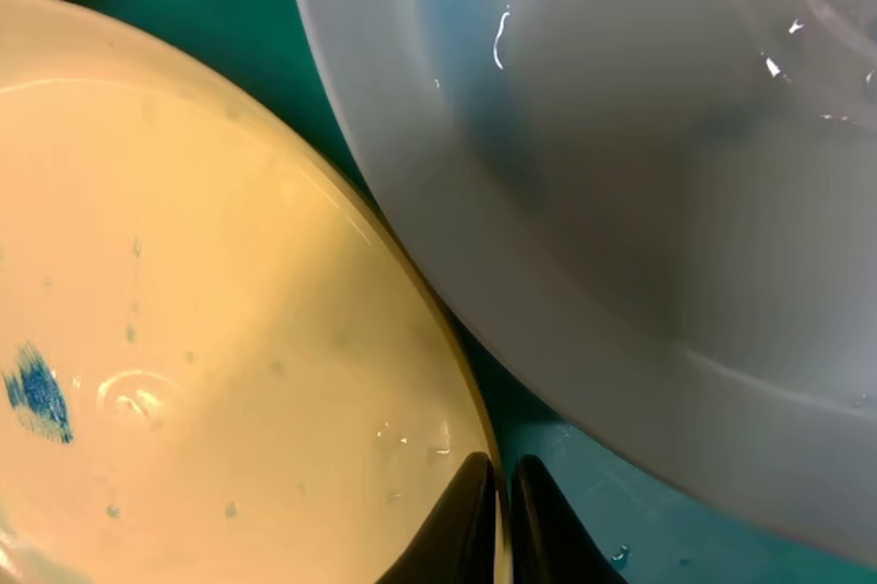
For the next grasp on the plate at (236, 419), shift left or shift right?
left
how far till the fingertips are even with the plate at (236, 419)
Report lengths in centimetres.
2.6
